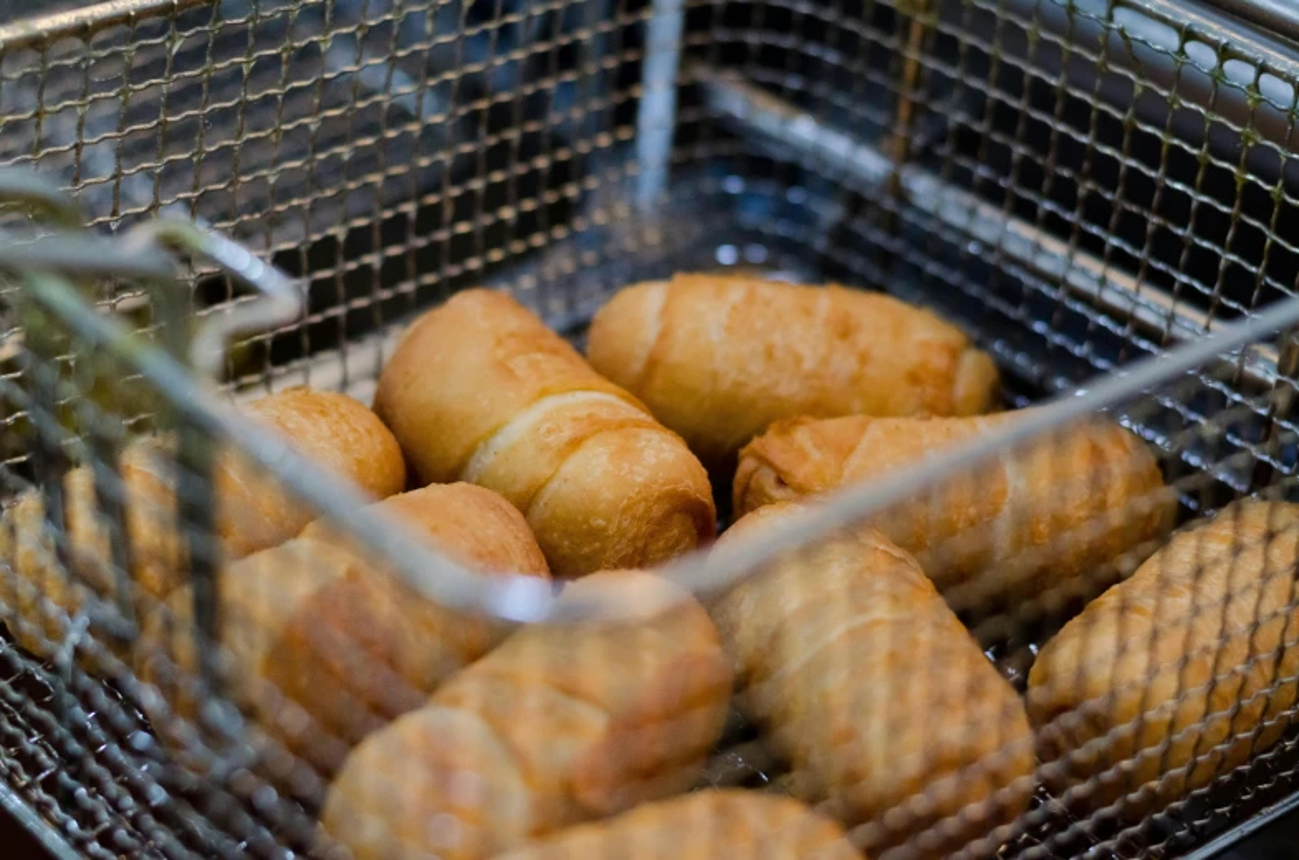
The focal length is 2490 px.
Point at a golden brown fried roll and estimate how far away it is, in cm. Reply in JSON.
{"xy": [982, 501], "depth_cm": 53.0}
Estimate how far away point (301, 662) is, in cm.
46.0
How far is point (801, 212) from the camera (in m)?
0.688
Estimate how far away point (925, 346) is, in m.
0.583
